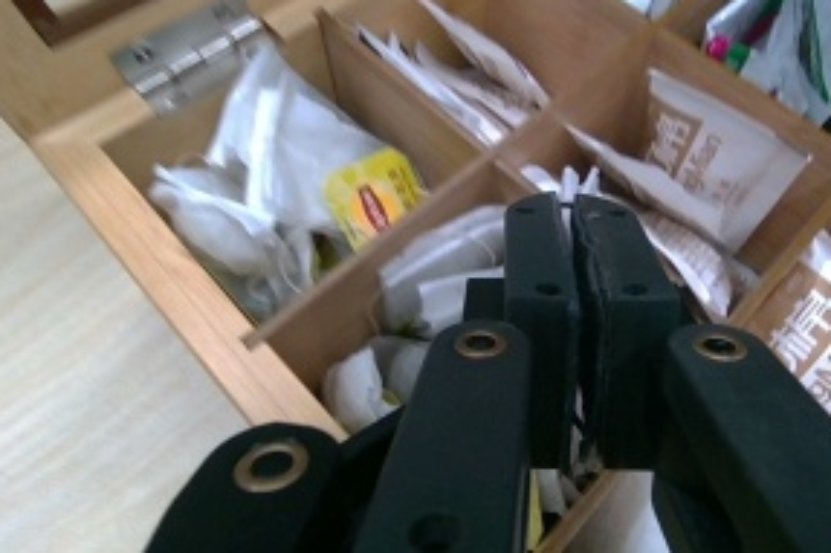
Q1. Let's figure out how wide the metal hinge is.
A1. The real width of the metal hinge is roughly 20 millimetres.

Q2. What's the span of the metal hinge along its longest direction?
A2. In the real world, the longest dimension of the metal hinge is about 39 millimetres.

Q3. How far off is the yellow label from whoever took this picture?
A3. The yellow label has a depth from the camera of 166 millimetres.

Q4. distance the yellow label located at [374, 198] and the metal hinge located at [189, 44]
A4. Taking depth into account, the yellow label and the metal hinge are 67 millimetres apart.

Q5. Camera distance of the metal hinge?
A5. The camera is separated from the metal hinge by 170 millimetres.

